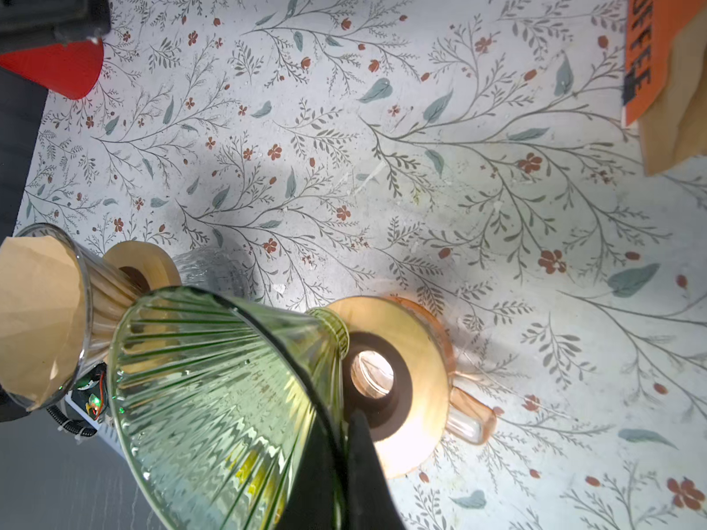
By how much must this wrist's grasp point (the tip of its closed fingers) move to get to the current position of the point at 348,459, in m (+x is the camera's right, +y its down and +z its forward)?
(0.003, -0.003, -0.020)

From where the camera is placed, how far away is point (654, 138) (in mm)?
209

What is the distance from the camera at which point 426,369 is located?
0.170 meters

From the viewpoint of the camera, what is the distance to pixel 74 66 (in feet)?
1.292

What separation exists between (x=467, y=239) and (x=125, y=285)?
26.9 cm

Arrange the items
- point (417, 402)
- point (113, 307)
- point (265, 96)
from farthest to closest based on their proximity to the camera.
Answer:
point (265, 96), point (113, 307), point (417, 402)

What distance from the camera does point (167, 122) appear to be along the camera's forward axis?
37.3 centimetres

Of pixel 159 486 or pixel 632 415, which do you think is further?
pixel 632 415

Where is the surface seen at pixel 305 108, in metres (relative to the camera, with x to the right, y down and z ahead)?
(-0.051, -0.155, 0.311)

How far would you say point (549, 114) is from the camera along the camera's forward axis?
0.792 feet

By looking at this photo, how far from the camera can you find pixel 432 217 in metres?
0.268

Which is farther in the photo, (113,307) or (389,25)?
(389,25)

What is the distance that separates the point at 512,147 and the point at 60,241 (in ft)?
1.077

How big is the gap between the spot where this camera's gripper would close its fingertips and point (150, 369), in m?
0.074

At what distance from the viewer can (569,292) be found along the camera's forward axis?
0.768ft

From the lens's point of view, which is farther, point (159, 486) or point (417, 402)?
point (417, 402)

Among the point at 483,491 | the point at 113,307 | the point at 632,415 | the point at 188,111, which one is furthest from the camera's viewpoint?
the point at 188,111

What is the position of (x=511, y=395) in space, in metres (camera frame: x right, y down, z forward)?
(0.126, 0.098, 0.245)

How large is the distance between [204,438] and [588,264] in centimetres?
27.2

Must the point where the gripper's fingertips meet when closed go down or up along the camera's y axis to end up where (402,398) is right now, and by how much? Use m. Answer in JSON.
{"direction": "down", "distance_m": 0.023}

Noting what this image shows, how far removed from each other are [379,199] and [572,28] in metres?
0.195

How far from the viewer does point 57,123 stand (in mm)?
447

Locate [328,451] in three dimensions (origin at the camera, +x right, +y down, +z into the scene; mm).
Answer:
(-7, 44, 75)

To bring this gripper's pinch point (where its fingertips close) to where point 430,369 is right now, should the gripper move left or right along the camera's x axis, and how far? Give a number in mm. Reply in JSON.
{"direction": "right", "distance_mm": 47}

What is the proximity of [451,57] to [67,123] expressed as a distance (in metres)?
0.560

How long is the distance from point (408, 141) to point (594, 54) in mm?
148

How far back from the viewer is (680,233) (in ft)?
0.706
